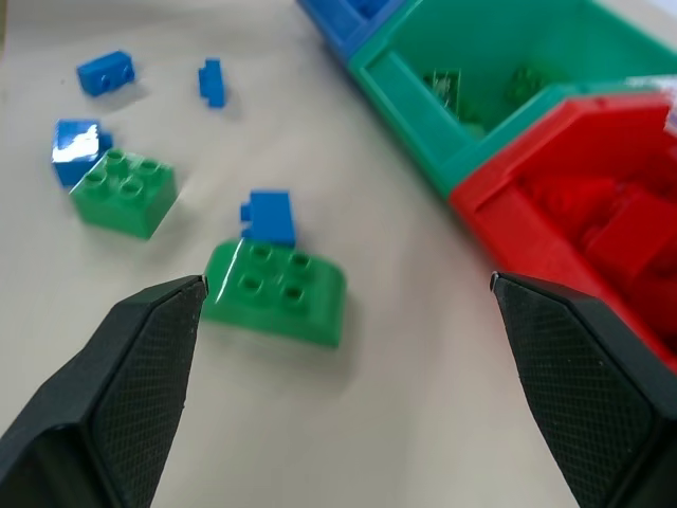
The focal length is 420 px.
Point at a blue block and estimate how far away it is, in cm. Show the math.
Pixel: (267, 212)
Edge pixels: (241, 219), (292, 219)
Span in the image = 292 - 241 = 51 px
Physical span ≈ 2.5 cm
Distance = focal length · physical span / span in the image = 420 · 2.5 / 51 = 20.6 cm
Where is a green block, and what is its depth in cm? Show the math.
Pixel: (267, 288)
Edge pixels: (205, 274), (344, 305)
Span in the image = √((344 - 205)² + (305 - 274)²) = 142 px
Physical span ≈ 5.9 cm
Distance = focal length · physical span / span in the image = 420 · 5.9 / 142 = 17.5 cm
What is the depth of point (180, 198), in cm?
21.7
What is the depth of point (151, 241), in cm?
19.7
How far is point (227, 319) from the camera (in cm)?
16.9
